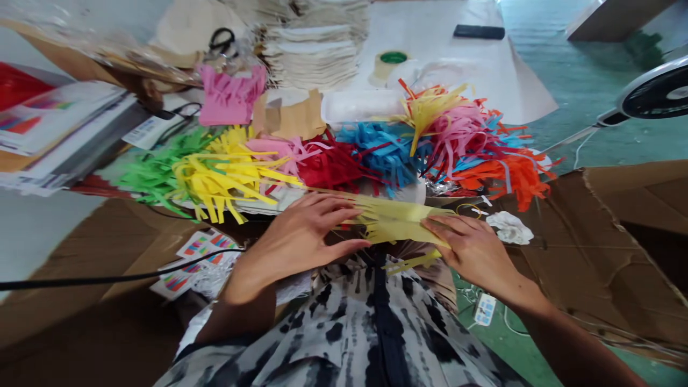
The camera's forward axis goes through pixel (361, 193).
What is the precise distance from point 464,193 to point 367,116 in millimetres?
823

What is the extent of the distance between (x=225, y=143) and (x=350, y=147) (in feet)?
1.105

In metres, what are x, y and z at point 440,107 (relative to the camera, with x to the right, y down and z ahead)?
(0.148, -0.214, 0.315)

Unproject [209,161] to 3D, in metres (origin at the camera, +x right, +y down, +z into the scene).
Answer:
(-0.332, -0.096, 0.368)

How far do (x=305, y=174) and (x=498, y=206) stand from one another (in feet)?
2.153

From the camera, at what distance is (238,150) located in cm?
37.8

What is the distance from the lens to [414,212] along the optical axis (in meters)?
0.342

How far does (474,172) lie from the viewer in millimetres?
351

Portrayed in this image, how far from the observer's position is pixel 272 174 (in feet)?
1.239

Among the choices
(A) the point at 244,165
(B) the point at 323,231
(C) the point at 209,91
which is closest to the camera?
(B) the point at 323,231

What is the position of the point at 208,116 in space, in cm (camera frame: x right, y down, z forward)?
(-41.1, -27.7, 45.2)

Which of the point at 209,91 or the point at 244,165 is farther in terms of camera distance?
the point at 209,91

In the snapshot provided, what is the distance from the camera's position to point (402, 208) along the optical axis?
1.134ft

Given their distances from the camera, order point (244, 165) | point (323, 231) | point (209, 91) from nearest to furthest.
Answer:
point (323, 231), point (244, 165), point (209, 91)

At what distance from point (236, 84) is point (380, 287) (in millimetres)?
850

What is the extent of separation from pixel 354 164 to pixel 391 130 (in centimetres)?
13.3

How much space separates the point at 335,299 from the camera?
14.16 inches

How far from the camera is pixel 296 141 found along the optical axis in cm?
39.4

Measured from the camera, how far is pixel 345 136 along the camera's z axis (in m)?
0.364

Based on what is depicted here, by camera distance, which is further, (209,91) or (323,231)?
(209,91)

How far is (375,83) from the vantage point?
50.1 centimetres

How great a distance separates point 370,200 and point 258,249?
8.67 inches
